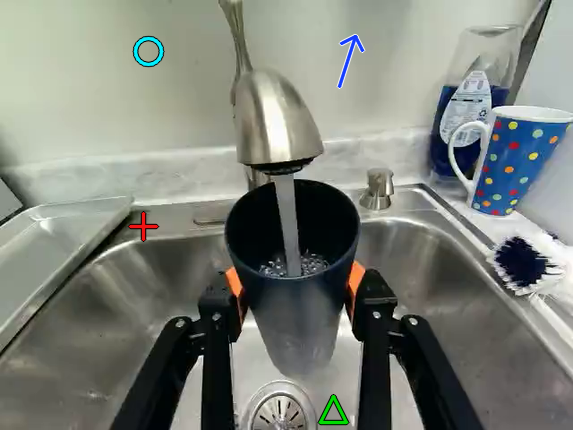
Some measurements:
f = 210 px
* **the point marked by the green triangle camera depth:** 32.3 cm
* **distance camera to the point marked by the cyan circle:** 32.9 cm
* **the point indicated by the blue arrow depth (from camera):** 33.2 cm
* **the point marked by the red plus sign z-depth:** 37.6 cm
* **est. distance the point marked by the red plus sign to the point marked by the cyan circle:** 28.1 cm
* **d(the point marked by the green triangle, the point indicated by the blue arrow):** 57.9 cm
